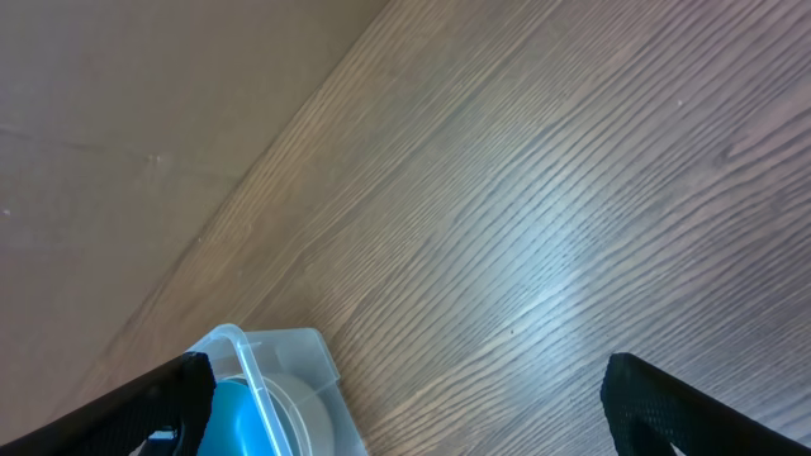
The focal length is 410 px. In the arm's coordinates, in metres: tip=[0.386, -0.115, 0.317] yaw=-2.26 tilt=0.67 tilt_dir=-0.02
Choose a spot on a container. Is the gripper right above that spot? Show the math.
Container: at (280, 362)
Spot straight below the gripper: (554, 288)
Gap right in the picture ≈ -0.286 m
Gap up in the picture ≈ -0.092 m
Picture right, in the arm's axes = (cos(yaw), sin(yaw)) = (cos(-2.26), sin(-2.26)) = (-0.636, -0.772)
Picture up, in the arm's axes = (-sin(yaw), cos(yaw)) = (0.772, -0.636)
Move = gap right × picture right + gap up × picture up = -0.286 × (-0.636, -0.772) + (-0.092) × (0.772, -0.636) = (0.111, 0.279) m
Target = tip + move = (0.386, -0.115) + (0.111, 0.279) = (0.497, 0.164) m
Distance to move = √(0.111² + 0.279²) = 0.300 m
Lined up (within 0.02 m)? 0.300 ≥ 0.02, so no
